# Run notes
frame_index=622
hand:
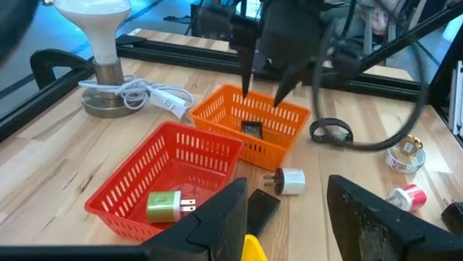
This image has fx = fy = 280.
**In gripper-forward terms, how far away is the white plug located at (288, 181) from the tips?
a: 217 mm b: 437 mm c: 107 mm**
a

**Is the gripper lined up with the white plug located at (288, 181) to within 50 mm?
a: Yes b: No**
b

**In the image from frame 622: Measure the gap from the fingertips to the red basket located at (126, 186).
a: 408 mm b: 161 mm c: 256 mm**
c

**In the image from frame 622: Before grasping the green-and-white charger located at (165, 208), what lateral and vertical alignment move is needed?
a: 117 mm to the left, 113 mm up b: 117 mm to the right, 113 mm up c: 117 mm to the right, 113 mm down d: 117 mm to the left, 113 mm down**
d

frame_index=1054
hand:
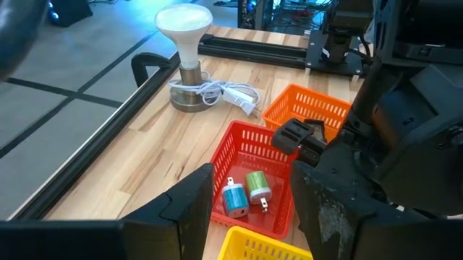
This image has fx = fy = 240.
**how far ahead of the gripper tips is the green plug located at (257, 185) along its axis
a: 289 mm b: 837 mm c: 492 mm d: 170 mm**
d

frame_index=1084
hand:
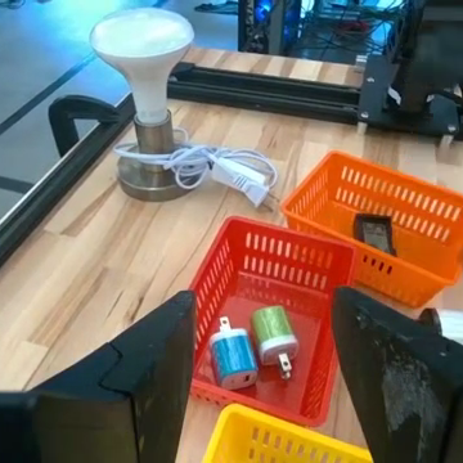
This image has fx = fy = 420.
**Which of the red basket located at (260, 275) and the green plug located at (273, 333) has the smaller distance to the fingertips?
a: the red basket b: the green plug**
b

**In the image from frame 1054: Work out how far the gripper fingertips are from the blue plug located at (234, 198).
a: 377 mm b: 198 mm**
b

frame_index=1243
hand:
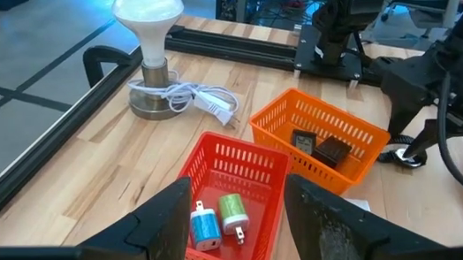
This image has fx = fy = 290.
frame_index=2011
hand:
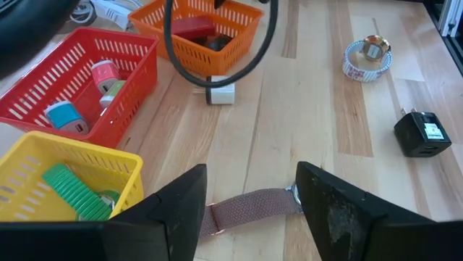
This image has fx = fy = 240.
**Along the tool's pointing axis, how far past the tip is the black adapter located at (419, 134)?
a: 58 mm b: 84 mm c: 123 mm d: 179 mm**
c

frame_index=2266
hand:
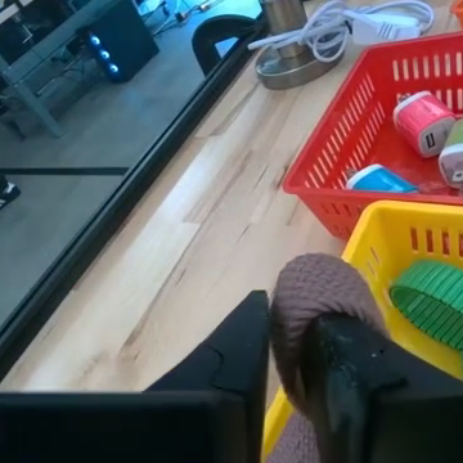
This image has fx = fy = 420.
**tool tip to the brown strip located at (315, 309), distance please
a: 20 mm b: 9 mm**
a

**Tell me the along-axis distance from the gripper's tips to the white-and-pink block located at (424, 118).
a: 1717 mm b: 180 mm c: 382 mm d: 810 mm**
b

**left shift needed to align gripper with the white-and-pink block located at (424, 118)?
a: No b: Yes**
a

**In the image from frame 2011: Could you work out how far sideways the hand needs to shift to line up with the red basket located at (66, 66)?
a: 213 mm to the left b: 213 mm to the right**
a

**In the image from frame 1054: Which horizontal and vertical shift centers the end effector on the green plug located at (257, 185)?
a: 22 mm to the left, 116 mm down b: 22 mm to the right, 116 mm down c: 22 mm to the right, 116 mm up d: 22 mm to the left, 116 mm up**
b

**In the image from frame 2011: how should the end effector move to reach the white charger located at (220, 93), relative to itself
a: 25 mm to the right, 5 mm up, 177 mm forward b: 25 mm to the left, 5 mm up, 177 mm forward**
b

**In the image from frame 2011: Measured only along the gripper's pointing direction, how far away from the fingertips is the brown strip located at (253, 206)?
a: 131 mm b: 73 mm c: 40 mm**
b

